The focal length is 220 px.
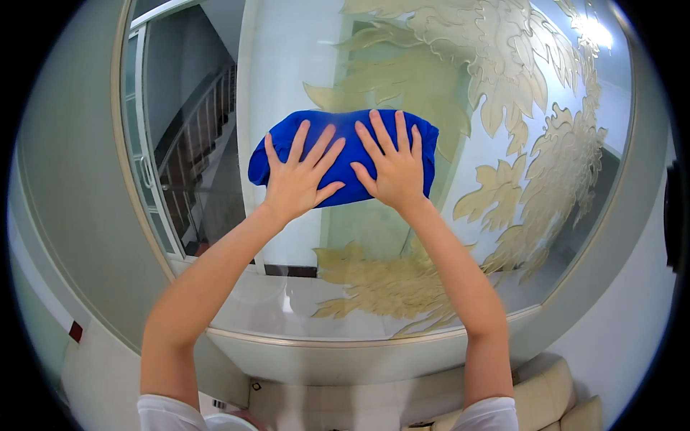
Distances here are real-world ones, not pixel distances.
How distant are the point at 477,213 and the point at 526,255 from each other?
14.09 inches

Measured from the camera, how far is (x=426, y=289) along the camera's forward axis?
1.849 ft

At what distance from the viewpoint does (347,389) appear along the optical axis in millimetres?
1139

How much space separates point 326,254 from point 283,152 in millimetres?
1192

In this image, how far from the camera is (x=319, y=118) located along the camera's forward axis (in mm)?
285

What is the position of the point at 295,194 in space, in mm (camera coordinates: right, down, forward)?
(-75, -32, 325)

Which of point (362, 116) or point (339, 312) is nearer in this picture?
point (362, 116)

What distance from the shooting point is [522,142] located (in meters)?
0.324

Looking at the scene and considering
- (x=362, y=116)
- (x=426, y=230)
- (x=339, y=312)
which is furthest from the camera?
(x=339, y=312)

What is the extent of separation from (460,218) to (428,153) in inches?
7.39

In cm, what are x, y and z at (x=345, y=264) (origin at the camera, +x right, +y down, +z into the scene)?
(-0.3, 31.1, 142.3)

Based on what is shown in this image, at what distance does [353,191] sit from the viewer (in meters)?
0.348

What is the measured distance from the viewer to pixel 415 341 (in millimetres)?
774

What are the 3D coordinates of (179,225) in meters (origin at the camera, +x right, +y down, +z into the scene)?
(-1.796, 0.092, 1.904)

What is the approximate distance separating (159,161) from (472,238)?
2.369 m

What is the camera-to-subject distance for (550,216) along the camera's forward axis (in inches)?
17.48

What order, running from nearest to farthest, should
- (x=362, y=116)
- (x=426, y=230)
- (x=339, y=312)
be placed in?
(x=362, y=116)
(x=426, y=230)
(x=339, y=312)

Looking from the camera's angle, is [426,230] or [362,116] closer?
[362,116]

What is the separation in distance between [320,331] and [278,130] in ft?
5.226

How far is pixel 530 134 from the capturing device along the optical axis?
313 mm

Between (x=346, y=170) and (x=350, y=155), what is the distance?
2.4 centimetres

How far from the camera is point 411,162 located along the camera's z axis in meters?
0.322

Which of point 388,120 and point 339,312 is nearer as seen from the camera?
point 388,120
